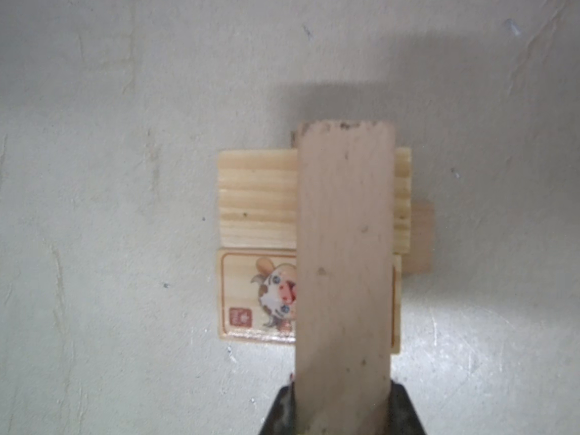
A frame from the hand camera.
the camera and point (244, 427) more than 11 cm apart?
Yes
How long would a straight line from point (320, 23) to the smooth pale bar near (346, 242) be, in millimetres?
96 mm
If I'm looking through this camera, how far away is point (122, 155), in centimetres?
17.6 cm
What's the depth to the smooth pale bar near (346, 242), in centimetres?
8.3 cm
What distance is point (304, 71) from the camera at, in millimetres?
142 mm
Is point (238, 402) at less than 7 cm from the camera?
No
